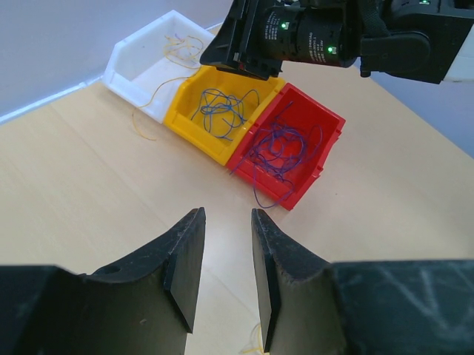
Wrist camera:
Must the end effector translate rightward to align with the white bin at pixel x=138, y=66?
No.
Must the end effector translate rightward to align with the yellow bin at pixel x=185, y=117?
No.
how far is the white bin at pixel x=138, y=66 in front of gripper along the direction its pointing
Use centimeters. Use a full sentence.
Moving straight along its axis, the tool tip reaches the level of the white bin at pixel x=138, y=66 after 38.8 cm.
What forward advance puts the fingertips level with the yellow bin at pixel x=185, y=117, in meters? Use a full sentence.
Moving straight along its axis, the tool tip reaches the level of the yellow bin at pixel x=185, y=117 after 0.271 m.
